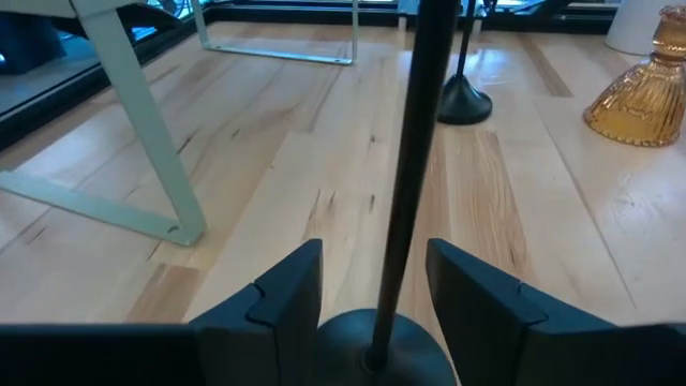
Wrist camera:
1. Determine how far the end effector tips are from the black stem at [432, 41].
7 centimetres
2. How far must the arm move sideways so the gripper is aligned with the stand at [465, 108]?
10 centimetres to the right
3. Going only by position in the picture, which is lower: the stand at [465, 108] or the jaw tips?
the jaw tips
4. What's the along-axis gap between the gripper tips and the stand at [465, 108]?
23 centimetres
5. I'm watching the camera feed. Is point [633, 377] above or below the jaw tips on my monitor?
below
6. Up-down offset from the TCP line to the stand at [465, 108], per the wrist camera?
2 centimetres up
